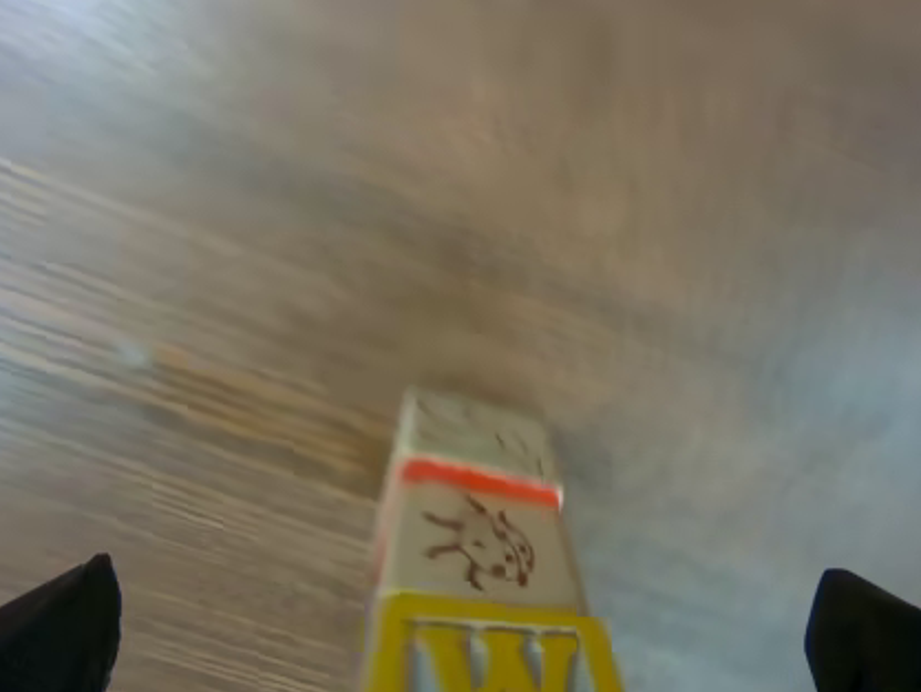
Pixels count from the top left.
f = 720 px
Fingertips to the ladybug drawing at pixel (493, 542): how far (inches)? roughly 0.8 in
